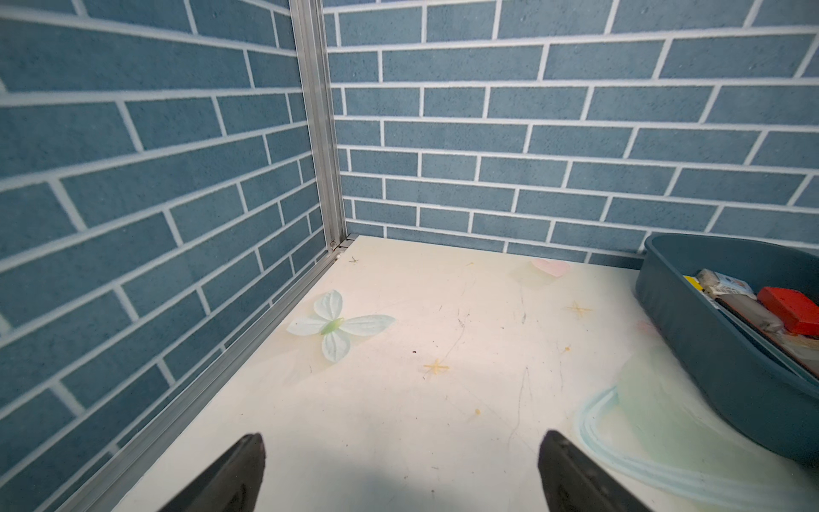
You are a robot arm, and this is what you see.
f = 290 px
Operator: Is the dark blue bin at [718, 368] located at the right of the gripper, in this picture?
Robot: Yep
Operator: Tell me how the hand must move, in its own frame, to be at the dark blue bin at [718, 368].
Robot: Right by 25.4 cm, down by 7.7 cm and forward by 11.0 cm
